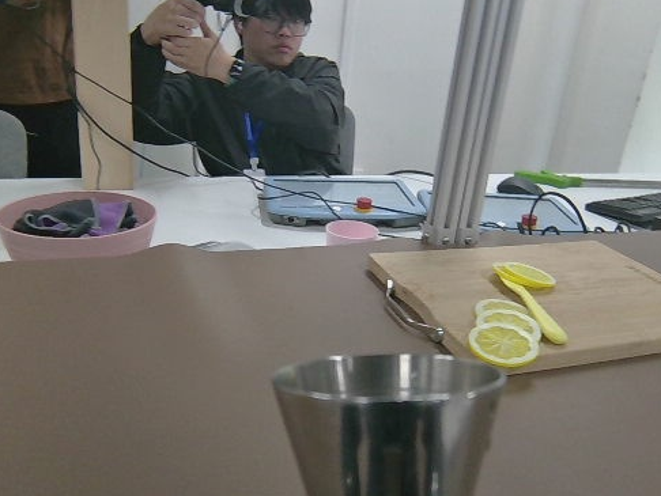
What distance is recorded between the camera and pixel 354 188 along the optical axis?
1219mm

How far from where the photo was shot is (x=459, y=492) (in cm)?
11.4

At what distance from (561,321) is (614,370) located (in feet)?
0.208

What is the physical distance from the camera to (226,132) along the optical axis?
57.69 inches

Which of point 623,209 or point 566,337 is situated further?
point 623,209

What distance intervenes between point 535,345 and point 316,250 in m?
0.284

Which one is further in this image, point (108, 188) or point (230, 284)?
point (108, 188)

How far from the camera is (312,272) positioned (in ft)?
2.205

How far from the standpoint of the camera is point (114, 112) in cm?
118.2

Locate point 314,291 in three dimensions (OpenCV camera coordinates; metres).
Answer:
(-0.016, 0.043, 0.629)

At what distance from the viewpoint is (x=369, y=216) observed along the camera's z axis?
3.517 ft

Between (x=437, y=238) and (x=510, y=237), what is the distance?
4.15 inches

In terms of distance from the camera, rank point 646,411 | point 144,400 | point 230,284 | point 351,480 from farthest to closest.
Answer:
point 230,284 → point 646,411 → point 144,400 → point 351,480

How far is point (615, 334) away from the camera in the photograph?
0.569m

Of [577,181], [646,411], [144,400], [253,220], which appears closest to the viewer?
[144,400]

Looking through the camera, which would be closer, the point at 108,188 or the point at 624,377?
the point at 624,377

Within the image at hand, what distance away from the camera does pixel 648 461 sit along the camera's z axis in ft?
1.403

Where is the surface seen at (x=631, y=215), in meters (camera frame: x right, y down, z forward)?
(0.522, -0.057, 1.092)

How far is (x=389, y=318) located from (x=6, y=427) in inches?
12.76

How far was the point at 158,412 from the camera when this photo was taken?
441 millimetres

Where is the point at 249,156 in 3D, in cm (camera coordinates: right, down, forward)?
(-18.7, -21.1, 148.1)

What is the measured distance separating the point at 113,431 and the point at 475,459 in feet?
1.172

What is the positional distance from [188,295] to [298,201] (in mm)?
543
